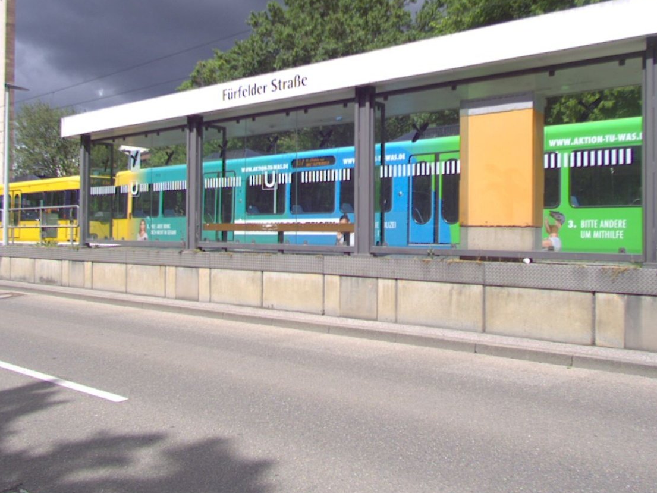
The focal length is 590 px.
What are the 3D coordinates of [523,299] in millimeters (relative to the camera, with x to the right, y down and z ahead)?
(2204, 580, 6855)

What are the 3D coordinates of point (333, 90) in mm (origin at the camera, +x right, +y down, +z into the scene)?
(68, -2184, 8450)

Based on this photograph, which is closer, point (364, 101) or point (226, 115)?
point (364, 101)

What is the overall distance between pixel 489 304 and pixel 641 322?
1.57 m

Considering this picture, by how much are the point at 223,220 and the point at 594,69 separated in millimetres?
6489

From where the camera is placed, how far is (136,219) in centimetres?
2012

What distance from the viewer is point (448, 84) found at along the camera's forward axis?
7.50 metres

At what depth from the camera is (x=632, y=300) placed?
20.4 ft

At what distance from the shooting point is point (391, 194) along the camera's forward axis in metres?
14.2

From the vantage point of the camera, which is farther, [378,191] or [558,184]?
[378,191]

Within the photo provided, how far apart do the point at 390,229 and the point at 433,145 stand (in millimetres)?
2166

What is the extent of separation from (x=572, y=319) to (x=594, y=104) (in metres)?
2.28

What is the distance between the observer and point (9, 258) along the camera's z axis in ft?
46.8

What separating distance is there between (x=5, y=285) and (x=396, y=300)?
9728mm

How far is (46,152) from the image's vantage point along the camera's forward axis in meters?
37.2

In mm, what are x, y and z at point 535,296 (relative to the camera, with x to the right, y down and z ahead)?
(2311, 541, 6788)

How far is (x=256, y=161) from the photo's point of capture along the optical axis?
16843 mm

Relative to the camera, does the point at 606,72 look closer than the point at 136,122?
Yes

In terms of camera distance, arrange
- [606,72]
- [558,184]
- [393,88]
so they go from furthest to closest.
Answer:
[393,88]
[606,72]
[558,184]

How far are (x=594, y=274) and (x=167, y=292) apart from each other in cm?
708

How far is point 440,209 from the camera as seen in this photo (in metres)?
13.5

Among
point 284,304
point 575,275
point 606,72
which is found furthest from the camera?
point 284,304

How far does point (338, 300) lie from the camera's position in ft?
27.5
